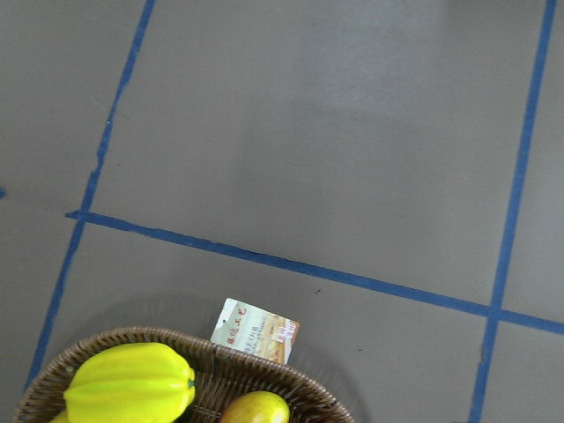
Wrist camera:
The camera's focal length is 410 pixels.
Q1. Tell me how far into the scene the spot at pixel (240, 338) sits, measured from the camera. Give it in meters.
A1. around 0.365 m

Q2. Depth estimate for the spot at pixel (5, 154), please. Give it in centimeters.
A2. around 41.5 cm

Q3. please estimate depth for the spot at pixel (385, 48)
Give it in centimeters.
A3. around 40.6 cm

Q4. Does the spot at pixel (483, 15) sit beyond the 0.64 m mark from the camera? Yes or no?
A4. no

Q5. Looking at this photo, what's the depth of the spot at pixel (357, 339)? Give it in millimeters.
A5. around 371 mm

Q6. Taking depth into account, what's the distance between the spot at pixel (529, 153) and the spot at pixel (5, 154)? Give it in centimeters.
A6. around 51.7 cm

